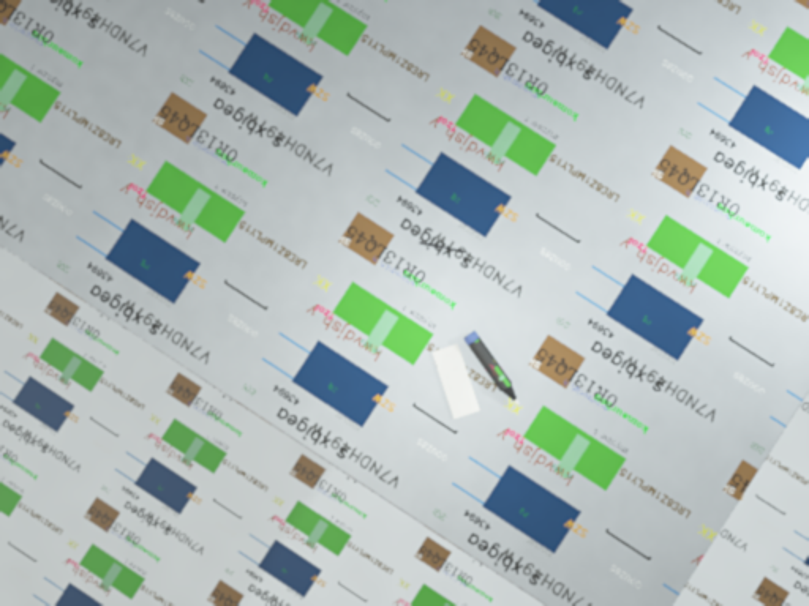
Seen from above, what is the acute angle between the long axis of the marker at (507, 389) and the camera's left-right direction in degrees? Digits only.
55
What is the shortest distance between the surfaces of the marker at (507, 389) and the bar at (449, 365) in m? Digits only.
0.009
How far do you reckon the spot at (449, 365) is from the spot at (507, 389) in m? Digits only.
0.068
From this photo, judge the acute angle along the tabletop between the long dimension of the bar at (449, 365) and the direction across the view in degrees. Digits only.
72
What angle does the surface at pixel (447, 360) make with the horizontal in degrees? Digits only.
0
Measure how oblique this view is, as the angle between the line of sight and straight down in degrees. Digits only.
2
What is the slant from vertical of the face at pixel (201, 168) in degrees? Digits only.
90
